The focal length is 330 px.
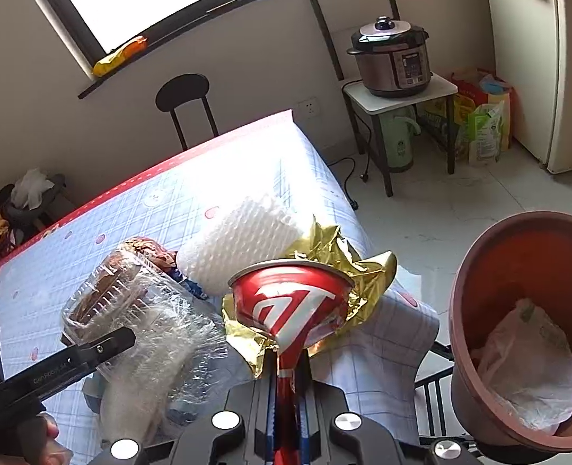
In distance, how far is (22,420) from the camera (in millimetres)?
138

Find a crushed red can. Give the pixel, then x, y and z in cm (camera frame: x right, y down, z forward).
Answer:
[289,313], at (0.1, 2.5, 9.9)

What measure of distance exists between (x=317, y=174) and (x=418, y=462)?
1.219 feet

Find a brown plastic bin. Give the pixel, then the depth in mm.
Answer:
(554, 335), 317 mm

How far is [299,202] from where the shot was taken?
14.43 inches

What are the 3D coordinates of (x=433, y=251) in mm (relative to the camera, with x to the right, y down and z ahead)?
(546, 60, 1125)

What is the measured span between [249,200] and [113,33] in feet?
4.671

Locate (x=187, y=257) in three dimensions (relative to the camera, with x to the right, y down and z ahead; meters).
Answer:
(-0.097, 0.023, 0.311)

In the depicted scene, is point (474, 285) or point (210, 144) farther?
point (210, 144)

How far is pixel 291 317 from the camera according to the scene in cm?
9.8

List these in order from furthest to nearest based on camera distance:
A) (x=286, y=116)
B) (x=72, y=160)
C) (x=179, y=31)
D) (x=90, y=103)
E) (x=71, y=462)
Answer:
1. (x=72, y=160)
2. (x=90, y=103)
3. (x=179, y=31)
4. (x=286, y=116)
5. (x=71, y=462)

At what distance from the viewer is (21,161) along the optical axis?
1.230m

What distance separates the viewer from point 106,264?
28.1 cm

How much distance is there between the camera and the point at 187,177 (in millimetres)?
563

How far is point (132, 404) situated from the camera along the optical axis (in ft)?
0.794

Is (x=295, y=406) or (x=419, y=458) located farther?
(x=295, y=406)

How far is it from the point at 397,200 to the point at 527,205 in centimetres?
58.7

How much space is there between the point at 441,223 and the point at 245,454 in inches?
50.87

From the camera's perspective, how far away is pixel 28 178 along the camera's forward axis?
1.130m
